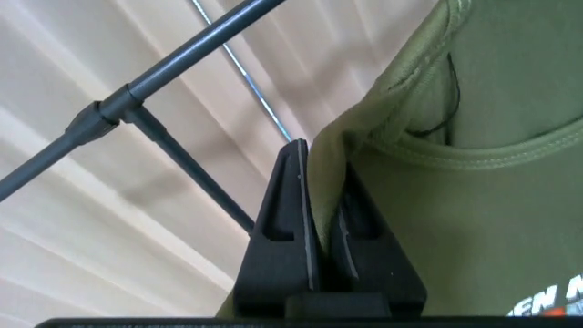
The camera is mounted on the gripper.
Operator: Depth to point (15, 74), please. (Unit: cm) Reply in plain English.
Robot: Point (15, 74) sits 47.1 centimetres from the camera.
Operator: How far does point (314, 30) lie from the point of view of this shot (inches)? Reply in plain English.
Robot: From where the picture was taken, point (314, 30) is about 20.8 inches away.
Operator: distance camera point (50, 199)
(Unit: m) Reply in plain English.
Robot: From the lens, point (50, 199) is about 0.612 metres away.
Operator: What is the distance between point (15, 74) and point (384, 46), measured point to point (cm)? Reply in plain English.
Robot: The actual distance between point (15, 74) and point (384, 46) is close to 64.4 centimetres.
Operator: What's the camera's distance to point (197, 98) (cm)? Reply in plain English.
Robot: From the lens, point (197, 98) is about 56.2 centimetres away.
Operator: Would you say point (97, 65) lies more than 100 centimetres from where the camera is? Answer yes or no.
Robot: no
